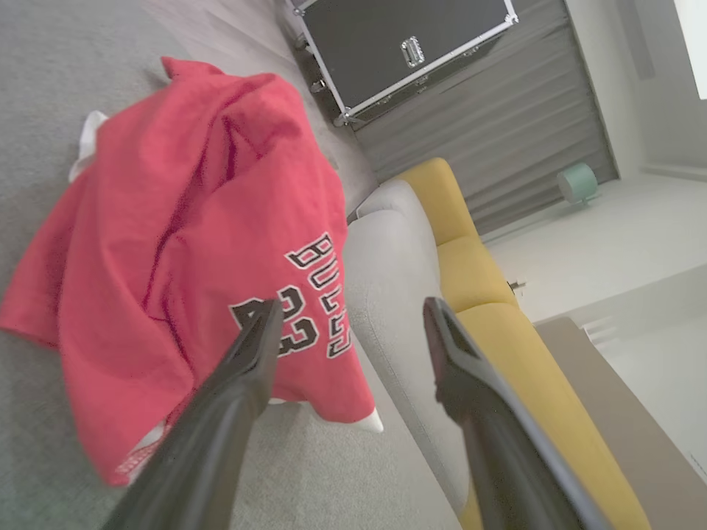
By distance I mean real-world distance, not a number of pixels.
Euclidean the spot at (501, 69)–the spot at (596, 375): 2.79 meters
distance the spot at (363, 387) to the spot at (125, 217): 0.14 meters
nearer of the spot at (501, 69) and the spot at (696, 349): The spot at (696, 349)
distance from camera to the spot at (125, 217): 0.13 meters
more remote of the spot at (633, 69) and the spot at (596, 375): The spot at (633, 69)
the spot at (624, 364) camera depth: 1.70 meters
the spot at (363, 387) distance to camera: 0.19 meters
